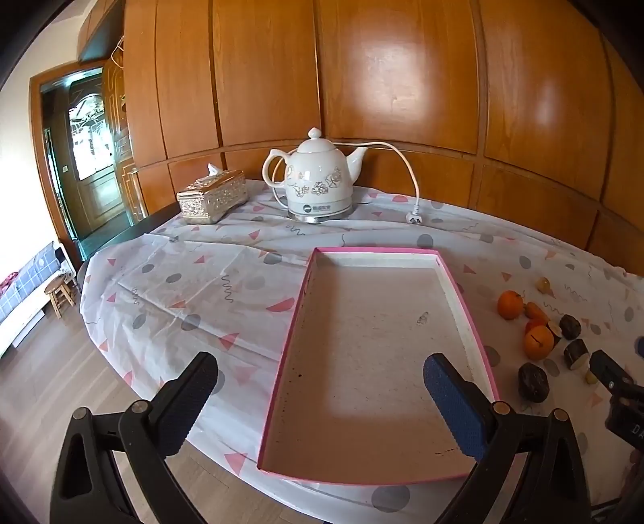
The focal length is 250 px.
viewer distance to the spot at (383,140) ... 51 centimeters.
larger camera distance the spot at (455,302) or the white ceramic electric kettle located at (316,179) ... The white ceramic electric kettle located at (316,179).
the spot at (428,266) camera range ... 35 centimeters.
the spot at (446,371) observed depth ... 9 centimeters.
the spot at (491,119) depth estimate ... 36 centimeters.
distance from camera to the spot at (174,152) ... 81 centimeters.
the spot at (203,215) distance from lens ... 56 centimeters.
